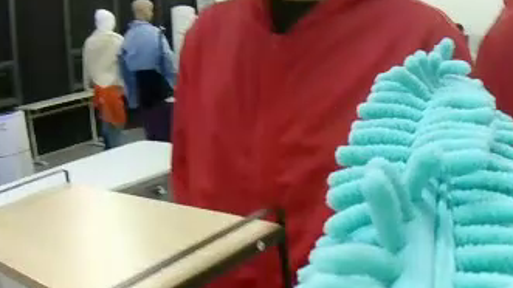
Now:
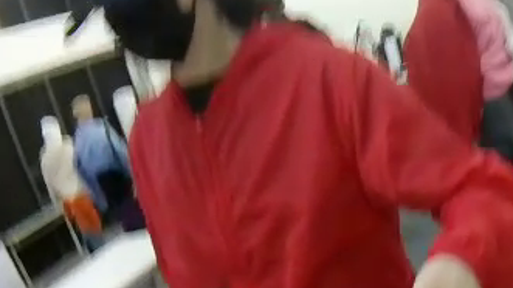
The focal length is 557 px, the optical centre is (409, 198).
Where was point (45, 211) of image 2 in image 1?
[74, 92]
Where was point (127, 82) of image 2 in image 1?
[190, 2]
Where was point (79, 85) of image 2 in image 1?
out of view
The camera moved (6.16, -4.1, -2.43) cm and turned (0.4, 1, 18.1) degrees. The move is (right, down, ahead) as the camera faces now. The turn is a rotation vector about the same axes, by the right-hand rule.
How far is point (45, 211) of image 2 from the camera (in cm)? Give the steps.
Match in image 1: (74, 92)
Lens distortion: too large to triangulate
Estimated depth ≈ 604.2 cm
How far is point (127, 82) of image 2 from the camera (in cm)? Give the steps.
Match in image 1: (190, 2)
Lens distortion: too large to triangulate
Estimated depth ≈ 694.7 cm
